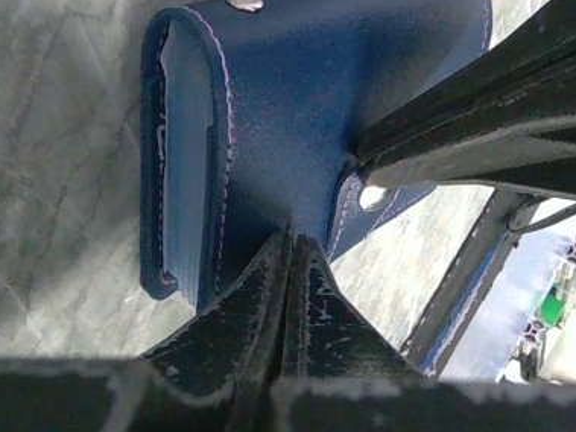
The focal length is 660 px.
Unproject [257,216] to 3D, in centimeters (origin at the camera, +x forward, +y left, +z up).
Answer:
(13.8, 0.6, 0.0)

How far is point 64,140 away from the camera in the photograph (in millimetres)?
118

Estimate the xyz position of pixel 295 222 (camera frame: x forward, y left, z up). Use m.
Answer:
(0.150, -0.002, -0.001)

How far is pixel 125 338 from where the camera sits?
0.161 metres

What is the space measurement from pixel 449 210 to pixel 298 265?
224 millimetres

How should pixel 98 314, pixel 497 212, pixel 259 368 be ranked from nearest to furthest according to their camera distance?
pixel 259 368, pixel 98 314, pixel 497 212

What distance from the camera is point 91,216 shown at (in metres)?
0.133

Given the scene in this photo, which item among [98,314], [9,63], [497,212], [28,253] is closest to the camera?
[9,63]

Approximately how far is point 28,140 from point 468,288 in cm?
36.2

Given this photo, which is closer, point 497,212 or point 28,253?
point 28,253

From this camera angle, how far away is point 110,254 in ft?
0.466

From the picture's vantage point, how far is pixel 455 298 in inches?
16.34

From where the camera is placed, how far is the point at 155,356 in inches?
3.26

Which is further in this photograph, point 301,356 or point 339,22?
point 339,22

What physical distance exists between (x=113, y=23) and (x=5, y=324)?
0.060 metres

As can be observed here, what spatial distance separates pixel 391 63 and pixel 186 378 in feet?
0.336

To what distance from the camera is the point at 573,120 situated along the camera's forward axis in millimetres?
122

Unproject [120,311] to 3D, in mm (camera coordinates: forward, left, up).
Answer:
(154, 38, -22)

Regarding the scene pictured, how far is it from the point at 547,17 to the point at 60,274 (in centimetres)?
10.9

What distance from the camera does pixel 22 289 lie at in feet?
0.417

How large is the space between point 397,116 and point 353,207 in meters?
0.028

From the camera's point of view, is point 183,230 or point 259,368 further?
point 183,230

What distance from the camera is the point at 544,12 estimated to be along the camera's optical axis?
0.126 meters
